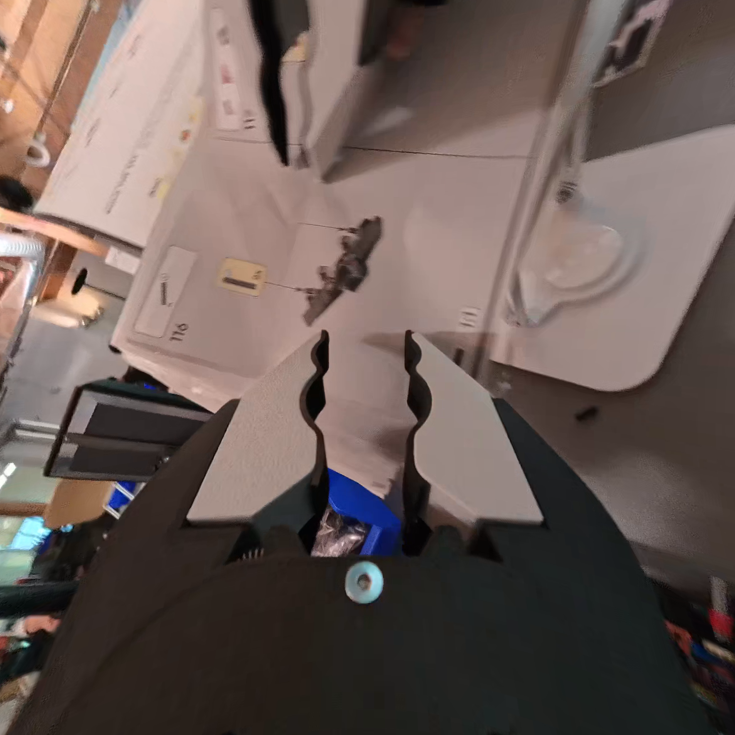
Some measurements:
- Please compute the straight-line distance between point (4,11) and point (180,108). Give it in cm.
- 615.7 cm
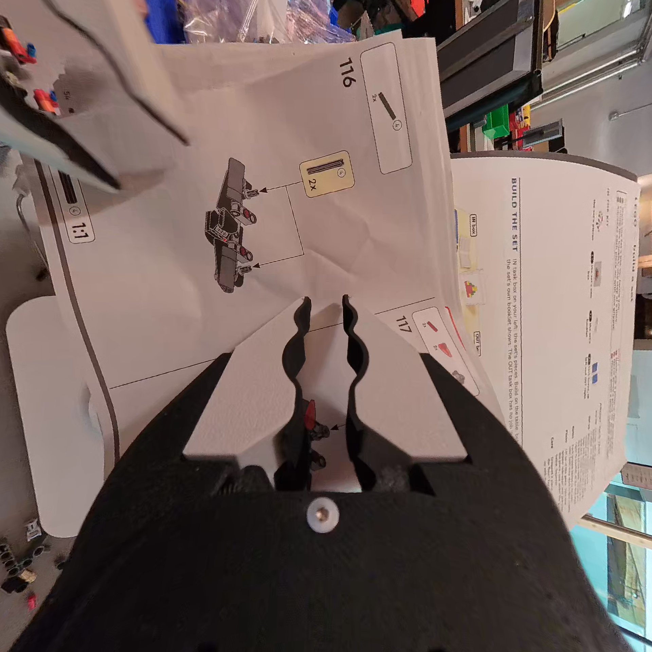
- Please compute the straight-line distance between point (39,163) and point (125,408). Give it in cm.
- 12.3 cm
